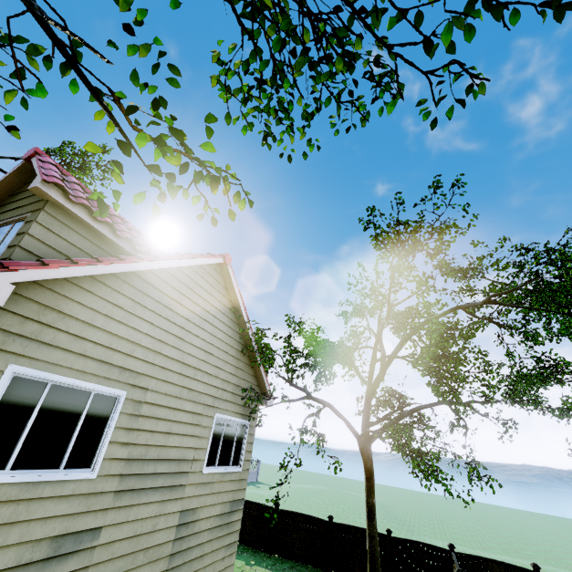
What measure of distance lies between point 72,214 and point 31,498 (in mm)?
4452

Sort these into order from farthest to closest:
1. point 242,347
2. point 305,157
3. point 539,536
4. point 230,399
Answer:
point 539,536
point 242,347
point 230,399
point 305,157

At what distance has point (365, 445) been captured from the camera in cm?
1214

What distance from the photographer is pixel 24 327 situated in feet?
13.7

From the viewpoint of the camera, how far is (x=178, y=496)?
6.53 meters

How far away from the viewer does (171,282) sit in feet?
22.4

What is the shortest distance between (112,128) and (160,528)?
7.39 metres

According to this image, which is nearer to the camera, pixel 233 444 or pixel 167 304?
pixel 167 304

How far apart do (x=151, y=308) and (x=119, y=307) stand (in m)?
0.76

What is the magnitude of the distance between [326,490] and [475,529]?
57.3 feet

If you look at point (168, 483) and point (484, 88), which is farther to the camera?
point (168, 483)

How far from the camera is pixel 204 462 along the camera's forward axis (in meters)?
7.41

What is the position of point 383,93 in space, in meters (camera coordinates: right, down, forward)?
(1.71, -3.37, 5.13)

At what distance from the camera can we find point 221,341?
8.43 metres

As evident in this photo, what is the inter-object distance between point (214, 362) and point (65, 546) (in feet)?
14.2

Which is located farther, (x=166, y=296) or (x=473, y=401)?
(x=473, y=401)

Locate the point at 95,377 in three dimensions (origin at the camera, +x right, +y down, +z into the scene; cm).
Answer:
(-330, 159, 504)

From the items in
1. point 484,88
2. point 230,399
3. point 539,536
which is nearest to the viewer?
point 484,88

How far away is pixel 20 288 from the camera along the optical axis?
415 centimetres

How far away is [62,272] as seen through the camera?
442 cm

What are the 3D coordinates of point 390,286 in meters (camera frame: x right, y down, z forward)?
(3.81, 0.01, 10.61)

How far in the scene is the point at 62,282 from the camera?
184 inches

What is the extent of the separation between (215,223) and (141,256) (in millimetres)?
2550
